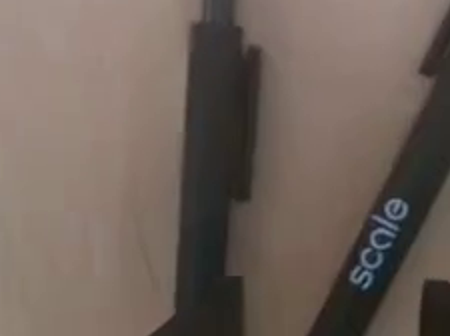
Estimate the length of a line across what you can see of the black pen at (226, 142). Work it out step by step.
Real size ≈ 1.3 cm
Edge pixels: (185, 139), (253, 144)
Size in pixels = √((253 − 185)² + (144 − 139)²) = 68 px
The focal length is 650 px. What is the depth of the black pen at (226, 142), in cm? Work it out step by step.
Depth = focal length × real size / size in pixels = 650 × 1.3 / 68 = 12.4 cm
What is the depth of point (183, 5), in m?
0.127
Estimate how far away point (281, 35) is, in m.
0.127
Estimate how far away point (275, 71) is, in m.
0.128
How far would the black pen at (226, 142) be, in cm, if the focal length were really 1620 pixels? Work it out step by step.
Depth = focal length × real size / size in pixels = 1620 × 1.3 / 68 = 31.0 cm
